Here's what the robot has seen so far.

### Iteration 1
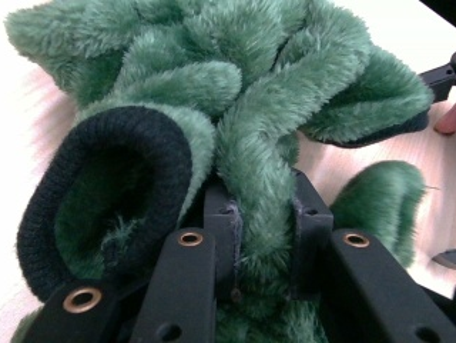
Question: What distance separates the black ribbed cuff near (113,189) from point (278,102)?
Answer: about 2.0 inches

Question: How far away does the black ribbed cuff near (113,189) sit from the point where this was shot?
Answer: about 3.2 inches

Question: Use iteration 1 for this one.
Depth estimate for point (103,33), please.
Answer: about 3.4 inches


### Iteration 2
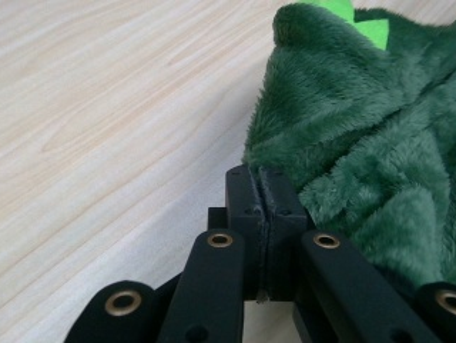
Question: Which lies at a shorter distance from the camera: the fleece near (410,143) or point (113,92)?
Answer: the fleece near (410,143)


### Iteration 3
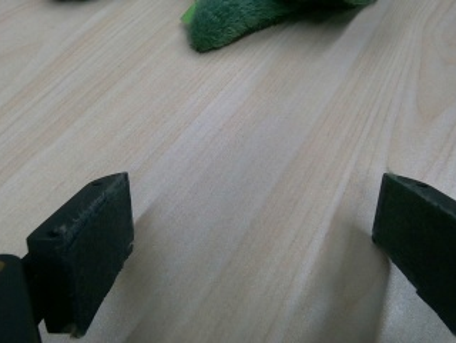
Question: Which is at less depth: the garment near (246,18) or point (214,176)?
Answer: point (214,176)

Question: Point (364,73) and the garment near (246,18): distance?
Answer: about 2.3 inches

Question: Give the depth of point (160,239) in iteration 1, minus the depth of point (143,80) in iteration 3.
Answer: -2.5 inches

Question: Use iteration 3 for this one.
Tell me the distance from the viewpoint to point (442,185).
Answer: about 4.5 inches


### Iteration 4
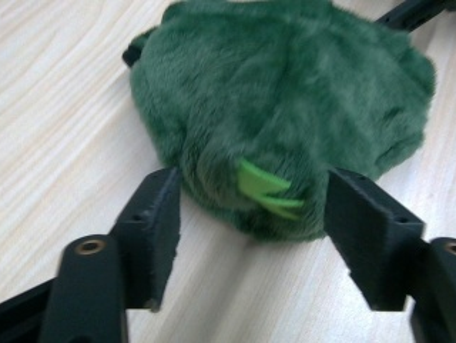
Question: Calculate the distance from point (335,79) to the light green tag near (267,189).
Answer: about 2.3 inches


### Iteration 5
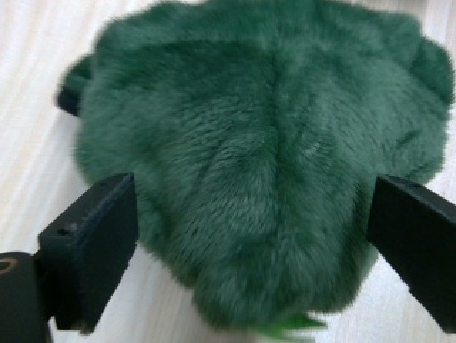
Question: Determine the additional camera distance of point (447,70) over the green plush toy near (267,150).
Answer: about 1.1 inches

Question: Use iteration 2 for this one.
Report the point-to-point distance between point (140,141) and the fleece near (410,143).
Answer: about 5.5 inches

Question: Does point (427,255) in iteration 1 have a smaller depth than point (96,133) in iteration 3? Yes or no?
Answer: no

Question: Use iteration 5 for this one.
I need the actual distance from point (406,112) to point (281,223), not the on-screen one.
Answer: about 2.7 inches

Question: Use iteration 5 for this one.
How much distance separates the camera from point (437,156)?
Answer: about 4.6 inches

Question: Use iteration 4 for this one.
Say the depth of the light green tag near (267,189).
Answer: about 4.3 inches

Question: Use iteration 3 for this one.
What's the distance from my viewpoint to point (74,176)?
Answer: about 4.5 inches

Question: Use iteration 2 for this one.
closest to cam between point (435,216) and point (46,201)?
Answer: point (435,216)

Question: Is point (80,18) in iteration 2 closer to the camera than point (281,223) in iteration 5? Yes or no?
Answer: no

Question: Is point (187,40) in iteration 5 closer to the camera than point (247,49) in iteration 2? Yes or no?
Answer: yes

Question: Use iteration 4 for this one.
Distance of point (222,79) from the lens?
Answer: about 5.0 inches

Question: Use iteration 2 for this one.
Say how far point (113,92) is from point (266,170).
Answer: about 5.7 inches

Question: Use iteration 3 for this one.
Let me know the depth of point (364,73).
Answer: about 5.5 inches

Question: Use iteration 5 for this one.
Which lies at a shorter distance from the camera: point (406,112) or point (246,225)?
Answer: point (246,225)

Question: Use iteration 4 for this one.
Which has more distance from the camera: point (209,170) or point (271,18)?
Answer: point (271,18)

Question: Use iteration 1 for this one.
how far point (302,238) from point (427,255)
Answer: about 4.7 inches

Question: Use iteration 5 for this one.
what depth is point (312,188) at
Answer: about 3.7 inches

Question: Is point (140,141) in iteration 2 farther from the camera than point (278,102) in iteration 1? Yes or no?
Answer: yes

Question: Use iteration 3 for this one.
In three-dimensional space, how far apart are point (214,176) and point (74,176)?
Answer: about 2.0 inches

